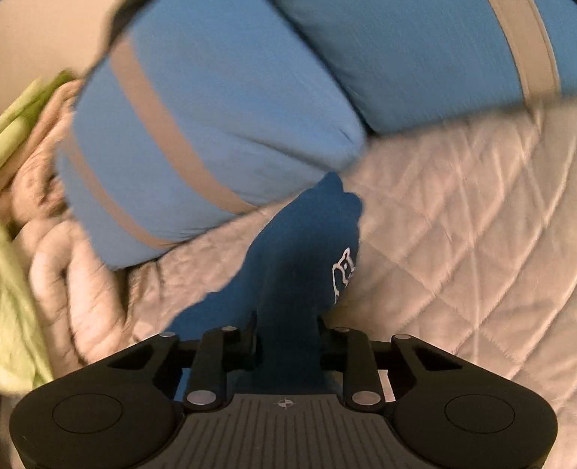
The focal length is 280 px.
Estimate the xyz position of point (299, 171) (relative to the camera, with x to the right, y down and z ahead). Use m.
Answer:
(0.012, -0.068, 0.296)

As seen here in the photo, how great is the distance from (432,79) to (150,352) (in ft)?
0.86

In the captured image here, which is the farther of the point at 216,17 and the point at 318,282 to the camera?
the point at 216,17

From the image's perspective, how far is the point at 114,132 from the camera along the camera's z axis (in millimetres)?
320

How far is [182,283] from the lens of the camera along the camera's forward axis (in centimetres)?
46.1

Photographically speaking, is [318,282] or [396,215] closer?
[318,282]

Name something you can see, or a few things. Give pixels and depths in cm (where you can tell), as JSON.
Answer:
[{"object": "dark blue garment", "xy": [303, 258]}, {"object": "bed cover", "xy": [456, 232], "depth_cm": 18.9}, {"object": "crumpled beige blanket", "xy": [63, 251], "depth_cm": 45.5}]

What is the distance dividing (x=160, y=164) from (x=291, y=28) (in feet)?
0.76

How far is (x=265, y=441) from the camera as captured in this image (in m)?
0.04

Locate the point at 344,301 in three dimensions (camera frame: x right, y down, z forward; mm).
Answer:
(46, 55, 224)

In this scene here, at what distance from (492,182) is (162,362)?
0.808 ft

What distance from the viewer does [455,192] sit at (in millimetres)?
203

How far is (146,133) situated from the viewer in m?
0.31

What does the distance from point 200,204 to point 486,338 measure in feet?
1.17

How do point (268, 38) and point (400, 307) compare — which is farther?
point (268, 38)

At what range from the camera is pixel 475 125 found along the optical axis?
8.24 inches

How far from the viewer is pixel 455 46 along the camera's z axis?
0.15m

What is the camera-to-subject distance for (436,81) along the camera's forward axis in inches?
7.32
